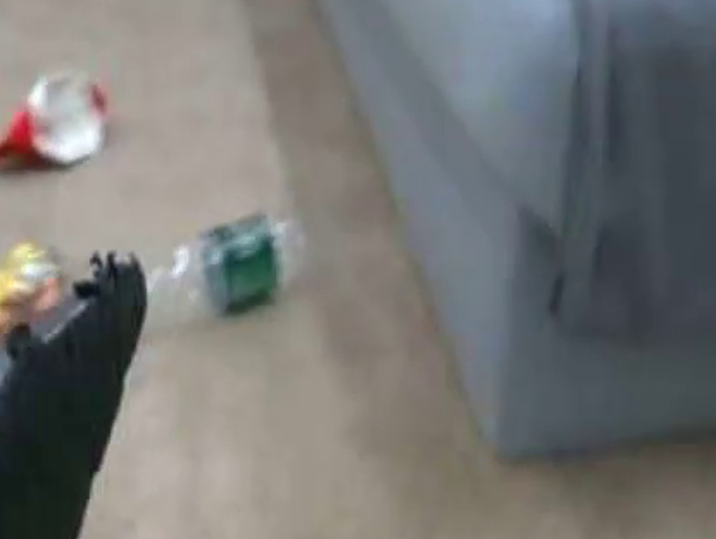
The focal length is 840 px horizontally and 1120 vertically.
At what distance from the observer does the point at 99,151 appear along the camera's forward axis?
1.06 m

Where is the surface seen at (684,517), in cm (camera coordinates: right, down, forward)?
(25.4, 14.4, 63.0)

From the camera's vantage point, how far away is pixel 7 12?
1.41 metres

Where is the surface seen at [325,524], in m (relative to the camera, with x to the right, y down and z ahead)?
(-0.023, 0.143, 0.627)

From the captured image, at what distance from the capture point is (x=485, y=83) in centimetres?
57.1

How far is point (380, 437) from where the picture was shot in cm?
69.5

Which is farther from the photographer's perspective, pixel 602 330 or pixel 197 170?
pixel 197 170

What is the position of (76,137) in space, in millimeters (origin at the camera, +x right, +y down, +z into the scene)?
(-334, -118, 1037)

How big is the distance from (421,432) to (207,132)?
0.53 metres

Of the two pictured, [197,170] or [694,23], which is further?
[197,170]

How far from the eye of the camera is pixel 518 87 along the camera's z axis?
1.736 ft

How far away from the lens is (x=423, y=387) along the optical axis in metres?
0.74

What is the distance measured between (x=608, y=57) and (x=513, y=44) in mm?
74

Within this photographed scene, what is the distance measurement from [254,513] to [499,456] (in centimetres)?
19.8

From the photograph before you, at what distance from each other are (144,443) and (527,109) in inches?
14.64

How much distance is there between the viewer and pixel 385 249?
2.980 feet

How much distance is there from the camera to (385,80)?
3.003 ft

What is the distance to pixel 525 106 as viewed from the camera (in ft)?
1.72

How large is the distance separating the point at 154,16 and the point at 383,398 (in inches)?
34.03

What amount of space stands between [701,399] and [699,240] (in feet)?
0.62
